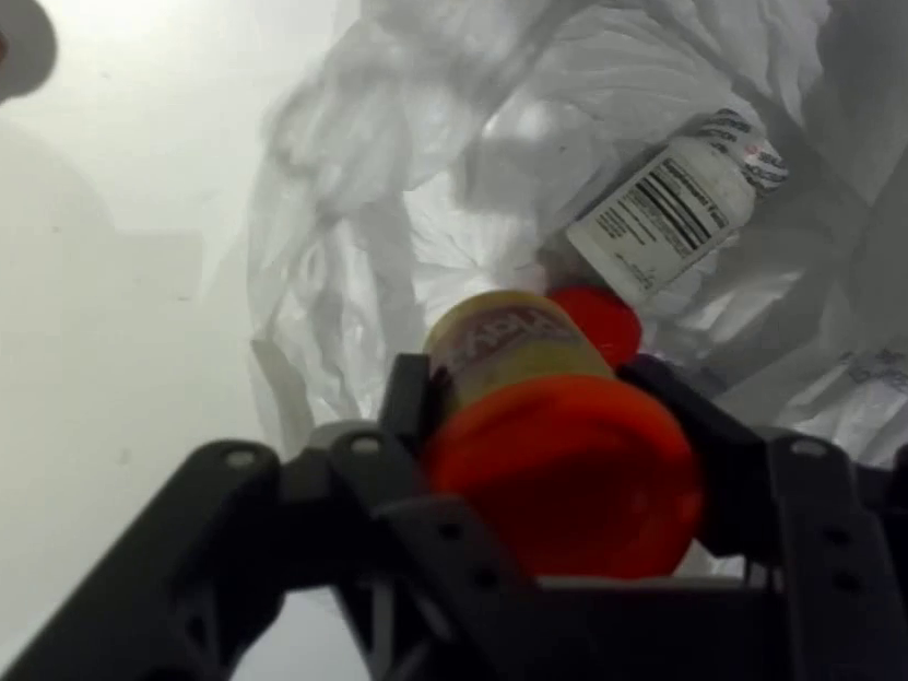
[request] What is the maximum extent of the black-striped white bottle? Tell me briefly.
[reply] About 8.4 centimeters, I think.
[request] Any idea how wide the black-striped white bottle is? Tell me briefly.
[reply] About 4.6 centimeters.
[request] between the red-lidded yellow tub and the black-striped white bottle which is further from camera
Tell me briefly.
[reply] The black-striped white bottle.
